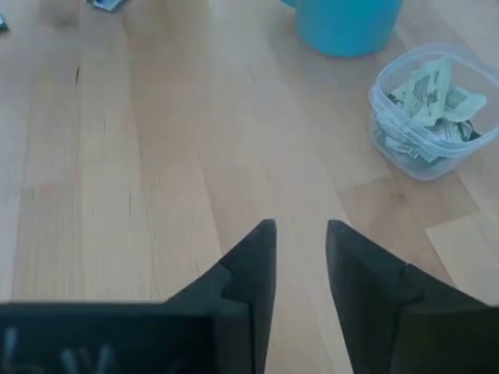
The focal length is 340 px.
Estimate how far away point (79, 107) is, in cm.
30.6
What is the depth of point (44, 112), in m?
0.304
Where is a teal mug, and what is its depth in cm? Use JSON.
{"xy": [343, 26], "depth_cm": 29.7}
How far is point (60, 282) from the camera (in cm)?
22.4
